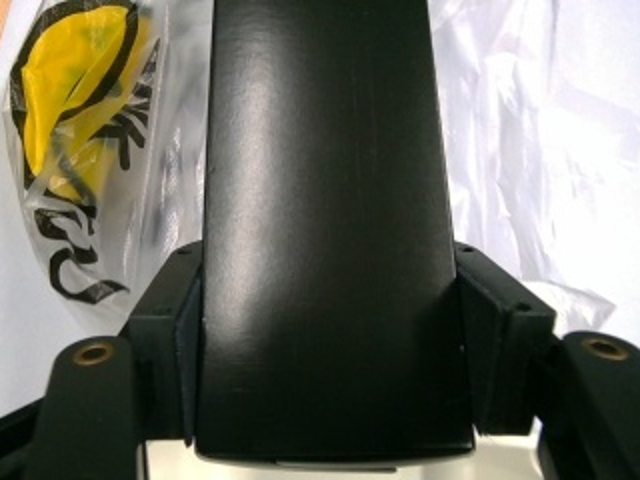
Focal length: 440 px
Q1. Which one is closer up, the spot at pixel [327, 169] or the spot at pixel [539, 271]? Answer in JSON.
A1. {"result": "spot at pixel [327, 169]"}

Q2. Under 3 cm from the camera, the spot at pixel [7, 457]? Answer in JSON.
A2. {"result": false}

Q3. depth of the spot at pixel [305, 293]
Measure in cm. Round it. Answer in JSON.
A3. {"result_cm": 8}

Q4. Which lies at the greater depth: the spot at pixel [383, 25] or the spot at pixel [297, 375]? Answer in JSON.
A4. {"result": "spot at pixel [383, 25]"}

